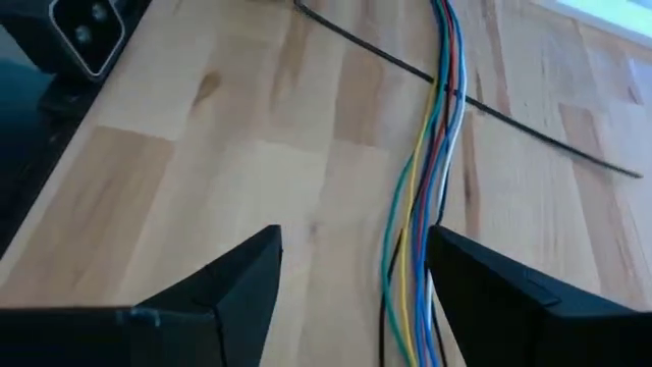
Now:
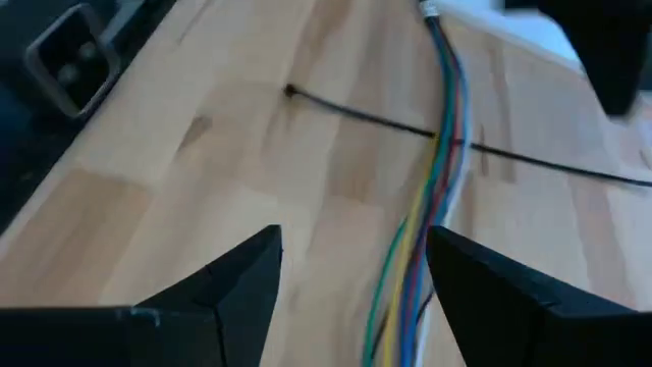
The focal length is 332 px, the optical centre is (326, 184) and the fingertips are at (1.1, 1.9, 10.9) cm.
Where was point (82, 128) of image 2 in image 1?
[100, 89]
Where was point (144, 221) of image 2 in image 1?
[168, 173]
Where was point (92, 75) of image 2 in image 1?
[104, 37]
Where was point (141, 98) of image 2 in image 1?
[151, 58]
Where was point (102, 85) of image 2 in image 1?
[115, 46]
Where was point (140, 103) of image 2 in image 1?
[151, 63]
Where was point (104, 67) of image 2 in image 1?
[116, 27]
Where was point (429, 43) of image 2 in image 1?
out of view
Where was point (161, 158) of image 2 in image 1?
[176, 114]
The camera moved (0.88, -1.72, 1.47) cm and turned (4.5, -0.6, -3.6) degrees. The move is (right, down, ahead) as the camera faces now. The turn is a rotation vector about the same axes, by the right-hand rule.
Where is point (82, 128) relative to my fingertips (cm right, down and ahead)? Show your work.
Same point in image 1: (100, 89)
Lens distortion: small
Without the rotation = (100, 89) rotated by (-4.5, 0.6, 3.6) degrees = (115, 104)
Parallax in x = 115 - 82 = 33 px
Pixels from centre = 115 - 326 = -211 px
Depth = (focal length · move right - pixels from centre · move ahead) / parallax = (332 · 0.88 - (-211) · 1.47) / 33 = (292.16 - (-310.17)) / 33 = 602.33 / 33 = 18.3 cm
Right of the camera ≈ -13.7 cm
Down from the camera ≈ -3.1 cm
From the fingertips = (right, down, depth) - fingertips = (-13.7, -3.1, 18.3) - (1.1, 1.9, 10.9) = (-14.8, -5.0, 7.4) cm
Between the fingers? no
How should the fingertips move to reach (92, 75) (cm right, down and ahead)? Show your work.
Same point in image 1: (104, 37)
Lens distortion: small
Without the rotation = (104, 37) rotated by (-4.5, 0.6, 3.6) degrees = (124, 55)
Parallax in x = 124 - 92 = 32 px
Pixels from centre = 124 - 326 = -202 px
Depth = (focal length · move right - pixels from centre · move ahead) / parallax = (332 · 0.88 - (-202) · 1.47) / 32 = (292.16 - (-296.94)) / 32 = 589.1 / 32 = 18.4 cm
Right of the camera ≈ -13.2 cm
Down from the camera ≈ -6.1 cm
From the fingertips = (right, down, depth) - fingertips = (-13.2, -6.1, 18.4) - (1.1, 1.9, 10.9) = (-14.3, -8.0, 7.5) cm
Between the fingers? no
